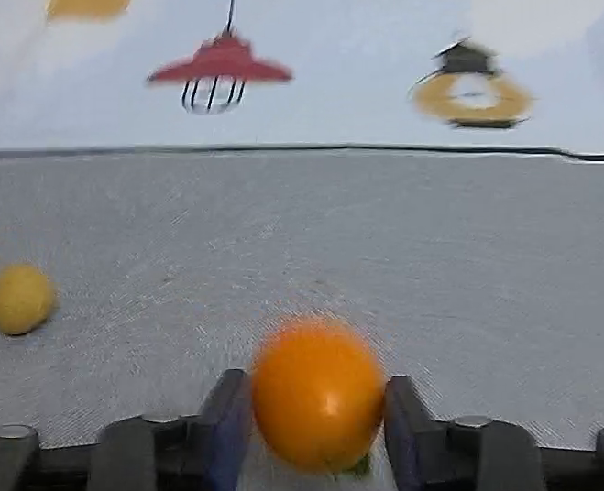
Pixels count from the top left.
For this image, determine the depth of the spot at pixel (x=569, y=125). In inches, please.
13.0
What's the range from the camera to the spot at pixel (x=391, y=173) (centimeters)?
31.3
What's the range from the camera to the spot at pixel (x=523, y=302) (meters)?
0.256
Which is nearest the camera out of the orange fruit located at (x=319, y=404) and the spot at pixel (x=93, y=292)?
orange fruit located at (x=319, y=404)
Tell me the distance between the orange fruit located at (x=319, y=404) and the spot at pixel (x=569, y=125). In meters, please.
0.260
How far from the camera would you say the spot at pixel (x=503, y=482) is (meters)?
0.079
